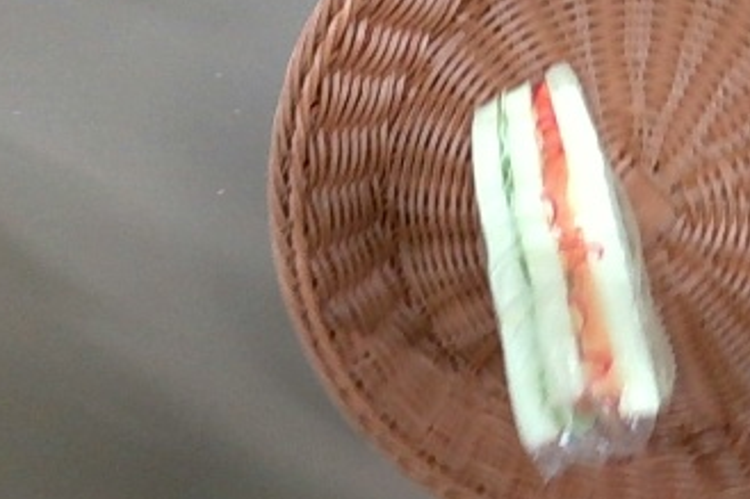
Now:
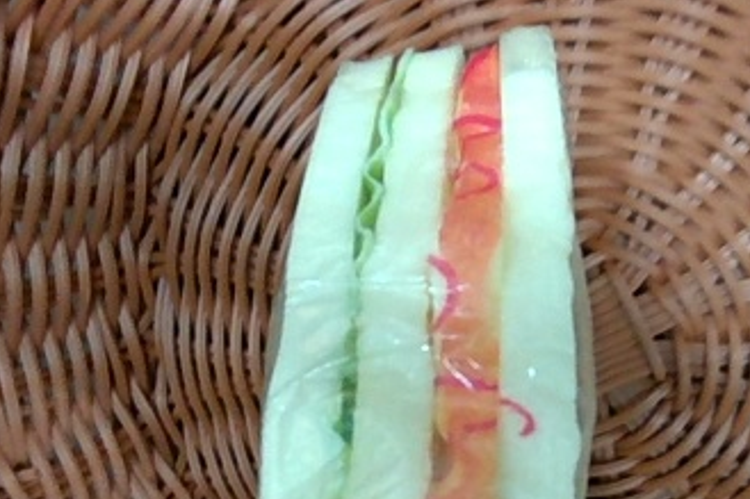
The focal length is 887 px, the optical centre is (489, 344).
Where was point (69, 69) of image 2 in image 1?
[340, 146]
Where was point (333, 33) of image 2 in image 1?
[459, 85]
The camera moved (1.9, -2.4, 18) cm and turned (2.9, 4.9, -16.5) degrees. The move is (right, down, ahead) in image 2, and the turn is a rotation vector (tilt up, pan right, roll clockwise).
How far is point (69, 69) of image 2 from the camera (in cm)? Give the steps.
Same point in image 1: (340, 146)
Lens distortion: small
Corrected for the turn = (340, 146) rotated by (-2.9, -4.9, 16.5) degrees = (321, 144)
Parallax in x = 321 − 69 = 252 px
Pixels from centre = 321 − 489 = -168 px
Depth = (focal length × move right − pixels from centre × move ahead) ÷ parallax = (887 × 1.9 − (-168) × 18) ÷ 252 = (1685.3 − (-3024)) ÷ 252 = 4709.3 ÷ 252 = 18.7 cm
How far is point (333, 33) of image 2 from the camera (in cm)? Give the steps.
Same point in image 1: (459, 85)
Lens distortion: small
Corrected for the turn = (459, 85) rotated by (-2.9, -4.9, 16.5) degrees = (453, 123)
Parallax in x = 453 − 333 = 120 px
Pixels from centre = 453 − 489 = -36 px
Depth = (focal length × move right − pixels from centre × move ahead) ÷ parallax = (887 × 1.9 − (-36) × 18) ÷ 120 = (1685.3 − (-648)) ÷ 120 = 2333.3 ÷ 120 = 19.4 cm
